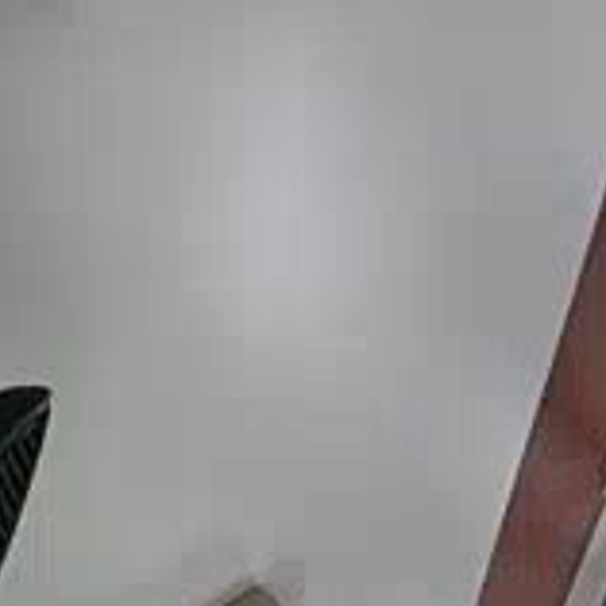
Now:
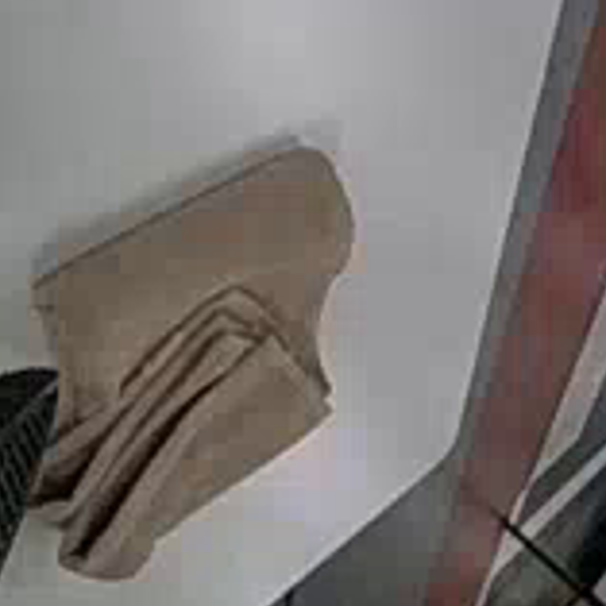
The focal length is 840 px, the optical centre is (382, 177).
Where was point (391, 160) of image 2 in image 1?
[366, 541]
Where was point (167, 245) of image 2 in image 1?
out of view
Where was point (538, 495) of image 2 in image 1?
out of view
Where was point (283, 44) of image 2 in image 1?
[263, 463]
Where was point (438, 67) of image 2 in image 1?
[420, 452]
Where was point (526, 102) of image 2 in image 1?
[509, 464]
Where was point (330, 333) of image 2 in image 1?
out of view
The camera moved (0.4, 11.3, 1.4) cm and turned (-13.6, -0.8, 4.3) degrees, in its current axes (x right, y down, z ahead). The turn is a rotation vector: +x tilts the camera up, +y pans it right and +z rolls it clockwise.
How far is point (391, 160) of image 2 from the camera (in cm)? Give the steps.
Same point in image 1: (366, 541)
Lens distortion: small
Without the rotation = (366, 541) rotated by (13.6, 0.8, -4.3) degrees = (397, 322)
Disparity in y = 322 − 160 = 162 px
Pixels from centre = 322 − 177 = 145 px
Depth = (focal length × move down − pixels from centre × move ahead) / disparity = (840 × 11.3 − 145 × 1.4) / 162 = (9492 − 203) / 162 = 9289 / 162 = 57.3 cm
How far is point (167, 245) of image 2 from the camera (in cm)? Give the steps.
Same point in image 1: out of view, so can't triangulate
Depth ≈ 42.3 cm
